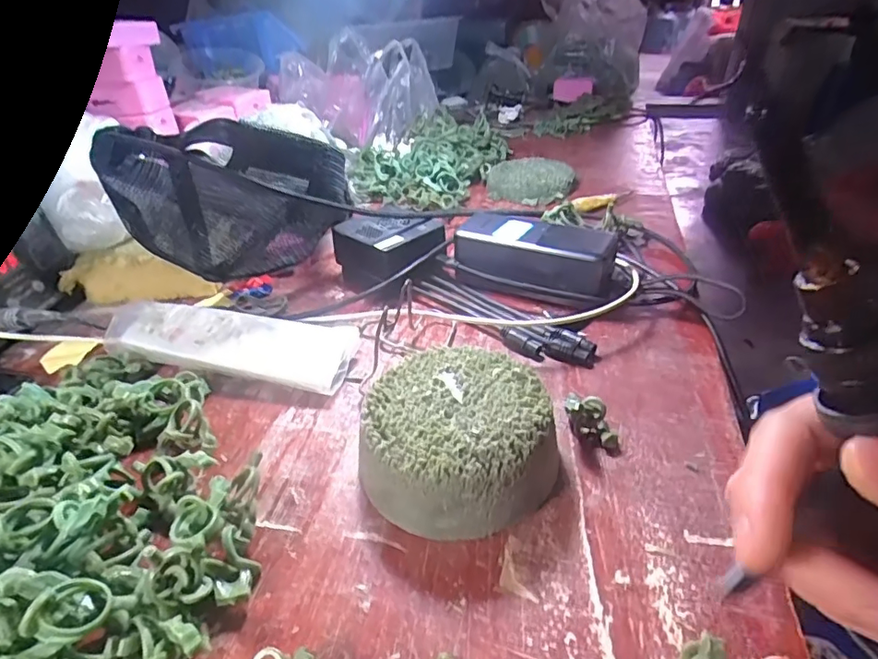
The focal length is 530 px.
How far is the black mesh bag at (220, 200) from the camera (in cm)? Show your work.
Edges: (114, 207), (350, 192)
Physical size ≈ 18.5 cm
Size in pixels = sqrt((350 - 114)^2 + (207 - 192)^2) = 236 px
Distance = focal length * physical size / size in pixels = 530 * 18.5 / 236 = 41.5 cm
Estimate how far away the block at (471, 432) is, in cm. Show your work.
Edges: (358, 443), (558, 443)
Physical size ≈ 10.9 cm
Size in pixels = 558 - 358 = 200 px
Distance = focal length * physical size / size in pixels = 530 * 10.9 / 200 = 28.9 cm
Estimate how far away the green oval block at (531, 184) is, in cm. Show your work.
Edges: (486, 181), (576, 181)
Physical size ≈ 11.1 cm
Size in pixels = 576 - 486 = 90 px
Distance = focal length * physical size / size in pixels = 530 * 11.1 / 90 = 65.4 cm
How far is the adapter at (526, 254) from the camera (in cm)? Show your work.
Edges: (453, 243), (613, 269)
Physical size ≈ 14.0 cm
Size in pixels = sqrt((613 - 453)^2 + (269 - 243)^2) = 162 px
Distance = focal length * physical size / size in pixels = 530 * 14.0 / 162 = 45.8 cm
